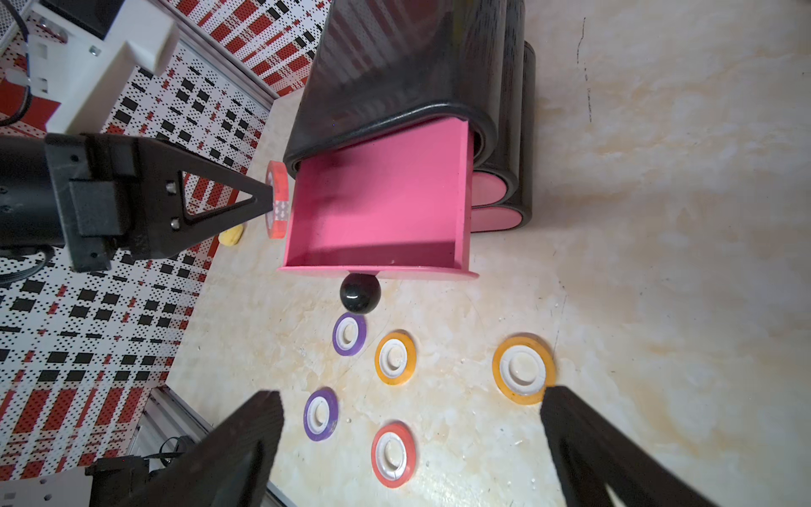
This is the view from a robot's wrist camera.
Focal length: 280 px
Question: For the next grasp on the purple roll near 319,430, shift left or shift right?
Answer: left

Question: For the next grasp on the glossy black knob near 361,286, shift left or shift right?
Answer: left

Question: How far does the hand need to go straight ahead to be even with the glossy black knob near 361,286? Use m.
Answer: about 0.114 metres

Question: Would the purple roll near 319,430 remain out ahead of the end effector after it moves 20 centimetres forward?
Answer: no

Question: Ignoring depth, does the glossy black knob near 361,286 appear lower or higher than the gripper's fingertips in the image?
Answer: higher

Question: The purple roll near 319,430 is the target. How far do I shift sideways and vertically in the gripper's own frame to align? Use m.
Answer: left: 0.116 metres, then down: 0.271 metres

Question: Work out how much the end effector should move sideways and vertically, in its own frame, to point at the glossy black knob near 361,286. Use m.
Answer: left: 0.035 metres, then down: 0.029 metres

